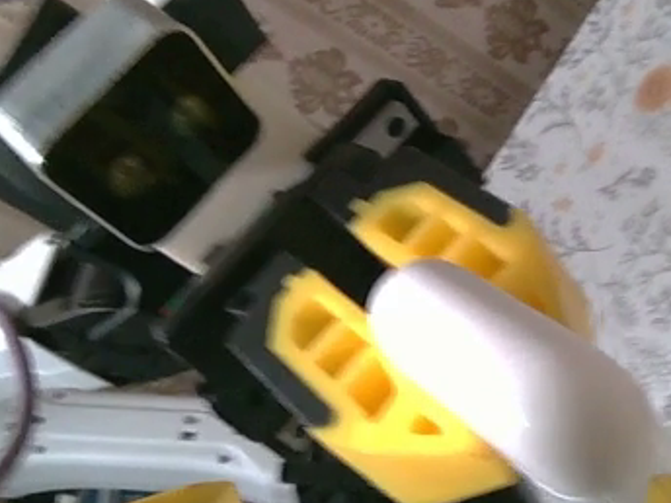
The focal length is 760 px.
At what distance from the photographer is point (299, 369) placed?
16.7 centimetres

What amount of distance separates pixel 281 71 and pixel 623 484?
2.092ft

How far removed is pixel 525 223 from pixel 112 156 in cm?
8.7

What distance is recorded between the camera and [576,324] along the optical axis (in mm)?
153

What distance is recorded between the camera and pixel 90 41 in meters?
0.159

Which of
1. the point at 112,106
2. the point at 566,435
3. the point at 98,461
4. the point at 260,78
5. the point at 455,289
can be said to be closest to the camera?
the point at 566,435

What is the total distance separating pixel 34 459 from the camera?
0.455 metres

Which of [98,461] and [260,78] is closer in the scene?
[98,461]

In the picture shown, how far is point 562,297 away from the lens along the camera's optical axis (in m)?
0.153

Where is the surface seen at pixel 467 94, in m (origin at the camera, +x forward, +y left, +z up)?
(0.753, -0.133, 0.158)

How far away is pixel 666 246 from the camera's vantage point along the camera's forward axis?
1.560 feet

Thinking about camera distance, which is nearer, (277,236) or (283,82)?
(277,236)

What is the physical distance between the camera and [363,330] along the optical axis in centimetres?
16.6

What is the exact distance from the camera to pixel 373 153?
0.624ft

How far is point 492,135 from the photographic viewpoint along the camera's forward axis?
77.8cm

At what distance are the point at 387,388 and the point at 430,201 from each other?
44 mm

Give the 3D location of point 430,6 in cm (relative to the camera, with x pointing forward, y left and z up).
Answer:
(70.7, -9.0, 23.1)

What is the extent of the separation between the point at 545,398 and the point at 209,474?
38.0cm

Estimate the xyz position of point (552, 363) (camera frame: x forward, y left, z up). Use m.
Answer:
(0.114, -0.033, -0.017)

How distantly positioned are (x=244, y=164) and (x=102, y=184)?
45mm

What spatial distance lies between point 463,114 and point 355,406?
0.640m

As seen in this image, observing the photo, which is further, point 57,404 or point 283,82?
point 283,82

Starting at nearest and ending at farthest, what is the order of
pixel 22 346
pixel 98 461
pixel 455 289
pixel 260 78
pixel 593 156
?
pixel 455 289 → pixel 22 346 → pixel 98 461 → pixel 593 156 → pixel 260 78
